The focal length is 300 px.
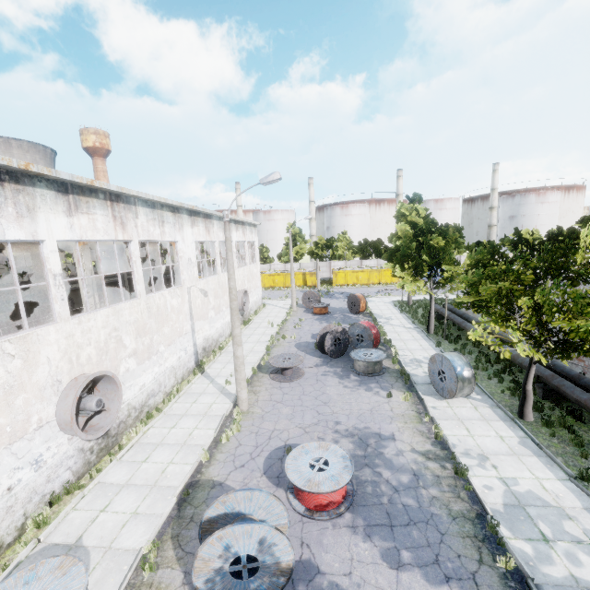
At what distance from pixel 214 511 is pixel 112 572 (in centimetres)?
311

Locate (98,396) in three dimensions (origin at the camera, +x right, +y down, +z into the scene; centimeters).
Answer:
(-675, 349, 1012)

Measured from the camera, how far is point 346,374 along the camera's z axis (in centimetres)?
1678

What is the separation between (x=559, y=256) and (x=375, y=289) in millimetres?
33129

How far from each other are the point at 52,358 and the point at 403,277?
67.2ft

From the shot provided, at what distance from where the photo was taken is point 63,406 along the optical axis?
30.2 ft

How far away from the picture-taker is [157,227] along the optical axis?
48.9 ft

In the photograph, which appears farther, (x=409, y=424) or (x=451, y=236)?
(x=451, y=236)

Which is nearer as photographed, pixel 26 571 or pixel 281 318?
pixel 26 571

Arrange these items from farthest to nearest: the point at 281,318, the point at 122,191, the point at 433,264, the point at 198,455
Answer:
the point at 281,318
the point at 433,264
the point at 122,191
the point at 198,455

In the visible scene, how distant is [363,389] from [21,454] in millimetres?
13028

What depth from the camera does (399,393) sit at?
47.5 ft

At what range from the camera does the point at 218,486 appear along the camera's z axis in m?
9.43

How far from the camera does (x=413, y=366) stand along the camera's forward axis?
17.4 meters

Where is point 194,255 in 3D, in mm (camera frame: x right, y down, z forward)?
(-6426, -2517, 18953)

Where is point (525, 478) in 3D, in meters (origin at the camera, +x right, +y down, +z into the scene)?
(7.09, 5.67, 9.09)

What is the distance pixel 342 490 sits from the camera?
8516 millimetres

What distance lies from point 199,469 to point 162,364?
21.1ft

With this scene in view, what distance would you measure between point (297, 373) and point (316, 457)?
7.90m

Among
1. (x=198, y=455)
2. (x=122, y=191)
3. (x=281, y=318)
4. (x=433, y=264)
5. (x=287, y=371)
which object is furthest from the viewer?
(x=281, y=318)

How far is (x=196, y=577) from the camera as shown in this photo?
19.3 ft

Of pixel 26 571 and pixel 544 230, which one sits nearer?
pixel 26 571

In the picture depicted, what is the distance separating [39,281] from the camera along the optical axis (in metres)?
24.6
